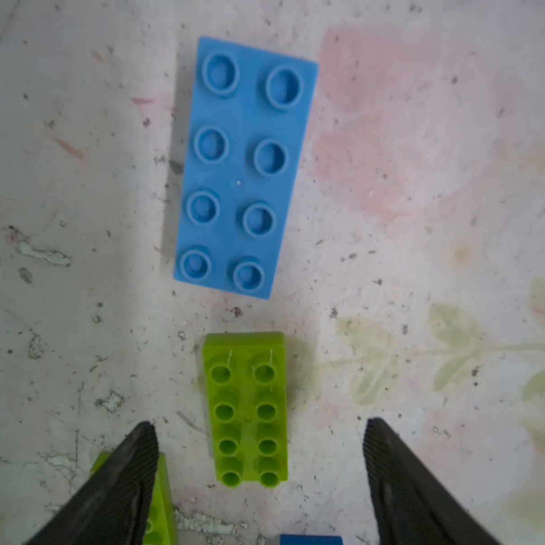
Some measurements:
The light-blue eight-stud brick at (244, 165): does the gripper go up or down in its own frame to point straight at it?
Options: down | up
up
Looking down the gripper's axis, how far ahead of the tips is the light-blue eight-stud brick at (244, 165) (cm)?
2.5 centimetres
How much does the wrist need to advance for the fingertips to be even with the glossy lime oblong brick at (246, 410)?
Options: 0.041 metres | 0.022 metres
0.022 metres
